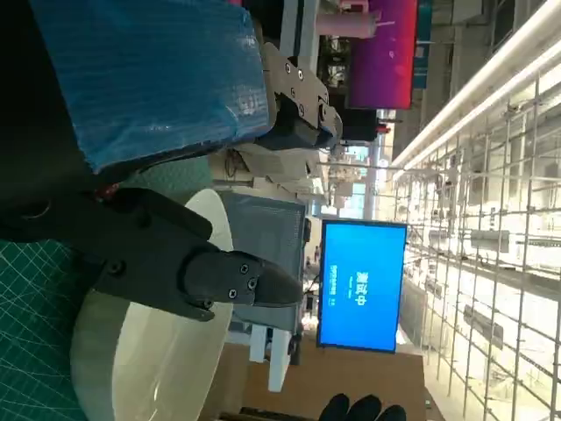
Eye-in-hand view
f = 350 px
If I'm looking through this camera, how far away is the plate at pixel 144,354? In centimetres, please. roughly 34.2 centimetres
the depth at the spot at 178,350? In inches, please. roughly 16.1 inches
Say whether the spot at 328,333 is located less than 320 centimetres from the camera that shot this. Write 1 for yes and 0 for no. 1
